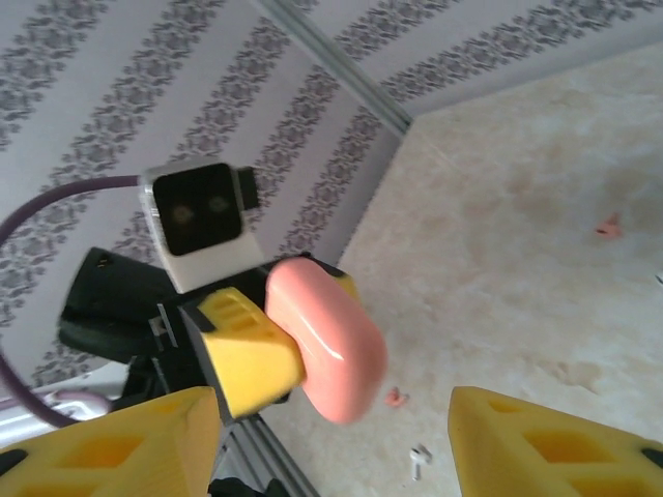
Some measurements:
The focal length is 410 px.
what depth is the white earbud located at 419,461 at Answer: ~461mm
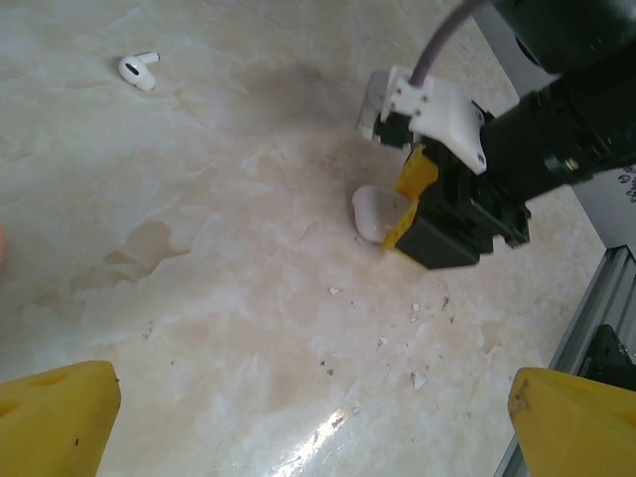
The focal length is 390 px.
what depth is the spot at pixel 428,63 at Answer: ~225mm
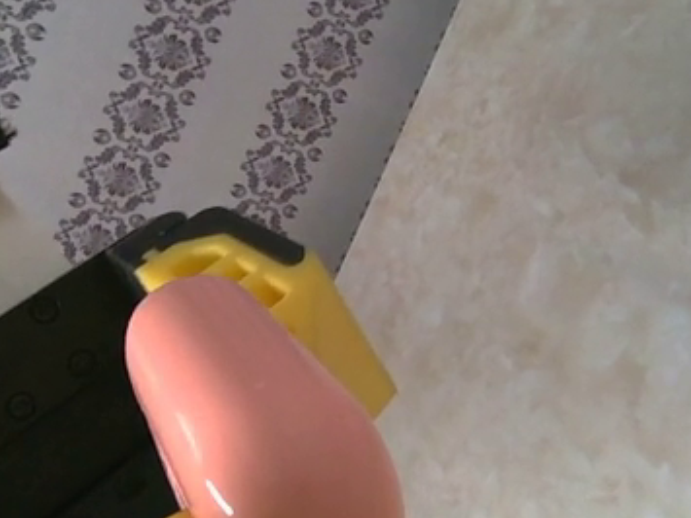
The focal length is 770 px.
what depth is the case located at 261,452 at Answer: ~77mm
